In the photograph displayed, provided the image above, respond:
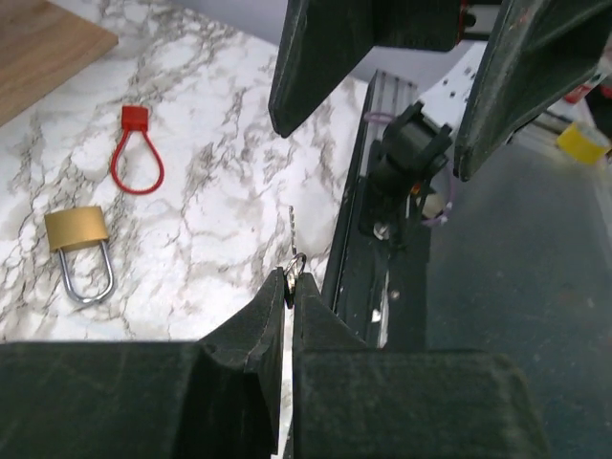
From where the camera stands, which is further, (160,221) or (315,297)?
(160,221)

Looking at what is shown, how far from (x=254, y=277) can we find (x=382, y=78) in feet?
1.713

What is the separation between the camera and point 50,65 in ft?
1.699

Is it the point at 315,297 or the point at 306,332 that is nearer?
the point at 306,332

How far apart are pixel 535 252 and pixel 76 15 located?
833 millimetres

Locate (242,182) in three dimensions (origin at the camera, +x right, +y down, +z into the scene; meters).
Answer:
(-0.092, -0.073, 0.524)

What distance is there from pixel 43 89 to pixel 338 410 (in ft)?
2.061

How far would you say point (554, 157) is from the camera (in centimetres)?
79.4

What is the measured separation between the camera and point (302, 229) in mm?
513

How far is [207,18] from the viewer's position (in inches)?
27.46

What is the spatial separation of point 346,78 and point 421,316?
1.570 ft

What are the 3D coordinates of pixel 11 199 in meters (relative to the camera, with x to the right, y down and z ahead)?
(-0.335, -0.039, 0.418)

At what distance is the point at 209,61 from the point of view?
0.636m

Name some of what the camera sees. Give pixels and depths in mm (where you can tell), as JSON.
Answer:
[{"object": "brass padlock", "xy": [79, 230], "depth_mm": 404}, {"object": "small metal key", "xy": [292, 269]}, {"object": "black rail", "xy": [368, 230], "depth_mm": 536}]

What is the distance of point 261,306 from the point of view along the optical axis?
0.104 metres

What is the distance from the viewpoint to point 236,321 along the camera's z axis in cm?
9.3

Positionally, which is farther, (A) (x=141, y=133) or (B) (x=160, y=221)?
(A) (x=141, y=133)

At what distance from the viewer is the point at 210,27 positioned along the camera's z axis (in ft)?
2.255
